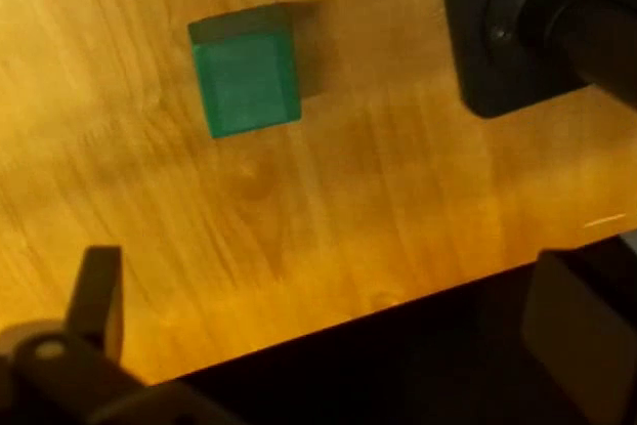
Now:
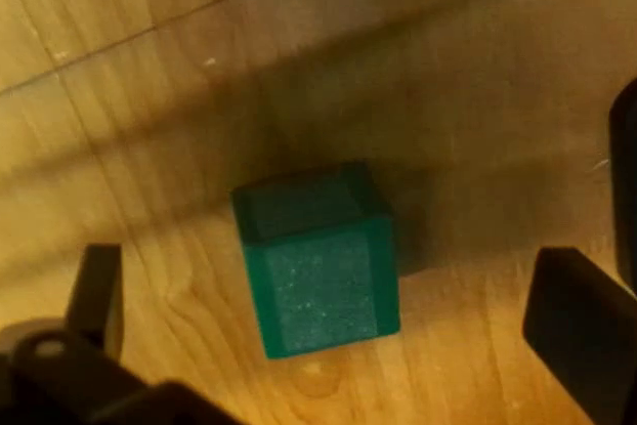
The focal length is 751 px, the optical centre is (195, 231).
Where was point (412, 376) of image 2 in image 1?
[319, 178]
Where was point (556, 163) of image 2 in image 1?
[407, 8]
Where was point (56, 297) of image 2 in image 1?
[66, 105]
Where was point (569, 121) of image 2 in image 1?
out of view
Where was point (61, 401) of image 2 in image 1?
on the gripper
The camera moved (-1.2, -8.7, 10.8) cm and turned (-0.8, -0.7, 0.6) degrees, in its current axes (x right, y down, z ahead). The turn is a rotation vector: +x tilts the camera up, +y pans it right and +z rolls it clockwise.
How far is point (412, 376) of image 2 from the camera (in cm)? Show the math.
Same point in image 1: (319, 178)
Lens distortion: small
With the camera's turn undone = (319, 178) rotated by (0.8, 0.7, -0.6) degrees = (328, 166)
Parallax in y = 166 − 376 = -210 px
Pixels from centre = 166 − 231 = -65 px
Depth = (focal length × move down − pixels from centre × move ahead) ÷ parallax = (751 × (-8.7) − (-65) × 10.8) ÷ (-210) = (-6533.7 − (-702)) ÷ (-210) = -5831.7 ÷ (-210) = 27.8 cm
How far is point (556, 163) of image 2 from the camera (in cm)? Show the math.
Same point in image 1: (407, 8)
Lens distortion: small
With the camera's turn undone = (407, 8) rotated by (0.8, 0.7, -0.6) degrees = (415, -7)
Parallax in y = -7 − 163 = -170 px
Pixels from centre = -7 − 231 = -238 px
Depth = (focal length × move down − pixels from centre × move ahead) ÷ parallax = (751 × (-8.7) − (-238) × 10.8) ÷ (-170) = (-6533.7 − (-2570.4)) ÷ (-170) = -3963.3 ÷ (-170) = 23.3 cm
